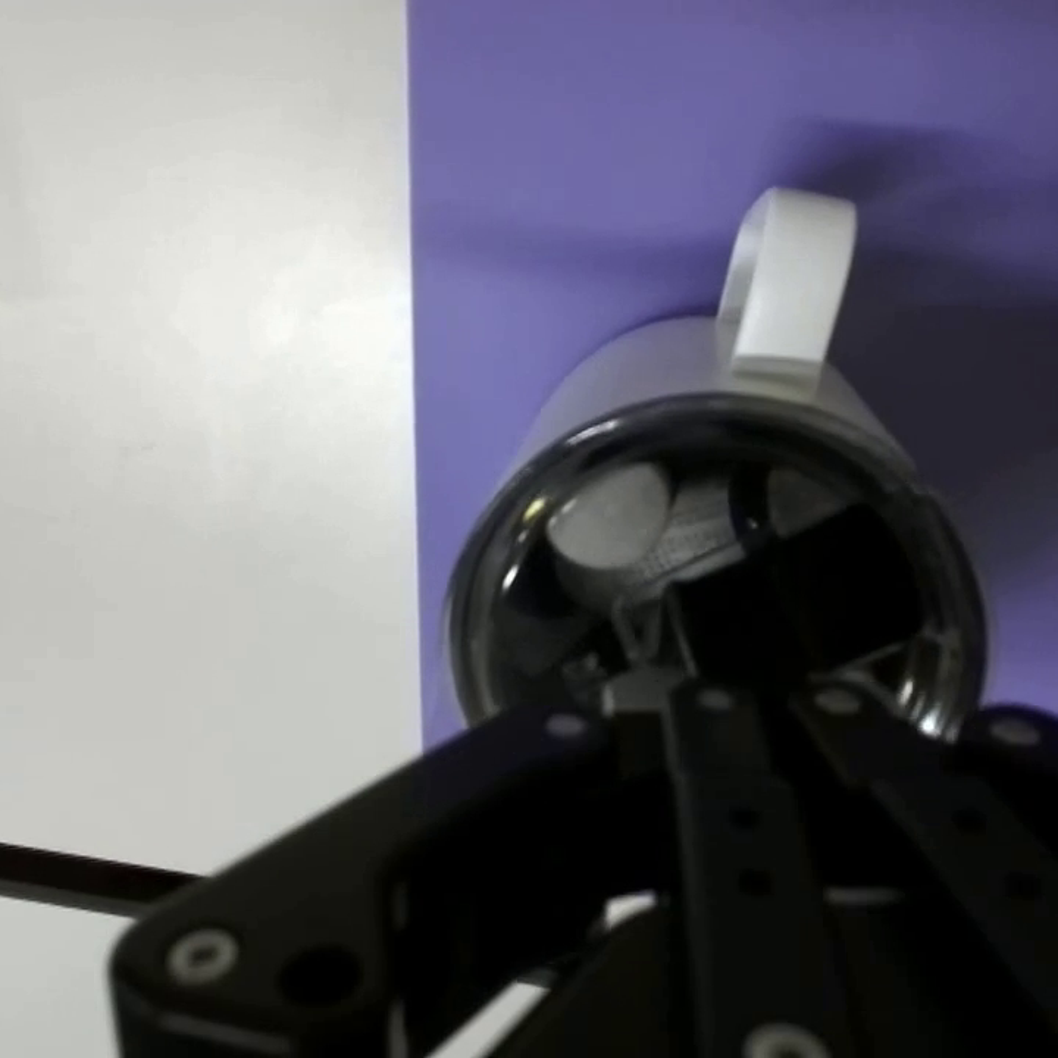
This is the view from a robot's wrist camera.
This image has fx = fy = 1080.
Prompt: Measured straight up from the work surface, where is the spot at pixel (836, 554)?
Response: approx. 9.5 cm

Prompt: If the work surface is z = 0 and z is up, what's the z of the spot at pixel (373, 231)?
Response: approx. 0.0 cm

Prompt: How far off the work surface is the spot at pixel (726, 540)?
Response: approx. 8.9 cm

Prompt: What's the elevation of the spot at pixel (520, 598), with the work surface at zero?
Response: approx. 9.5 cm

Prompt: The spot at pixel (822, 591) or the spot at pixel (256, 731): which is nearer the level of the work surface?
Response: the spot at pixel (256, 731)

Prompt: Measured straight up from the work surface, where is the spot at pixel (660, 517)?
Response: approx. 9.0 cm

